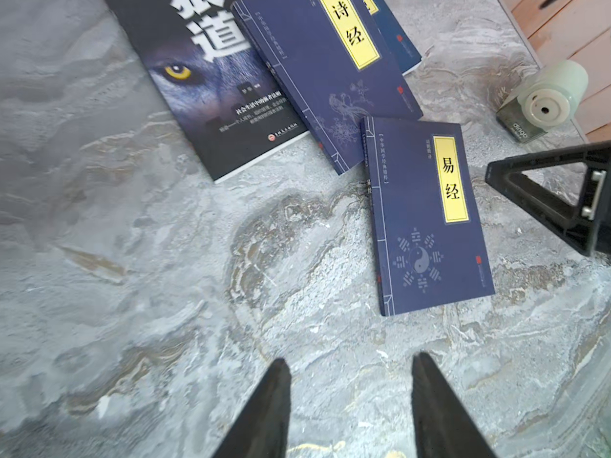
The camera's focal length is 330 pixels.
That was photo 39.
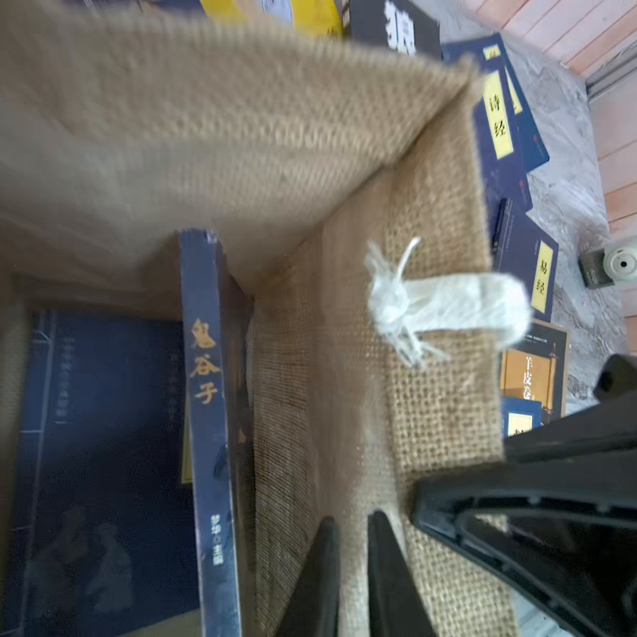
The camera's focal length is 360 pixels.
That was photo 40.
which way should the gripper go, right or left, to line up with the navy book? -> left
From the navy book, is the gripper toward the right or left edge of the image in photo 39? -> left
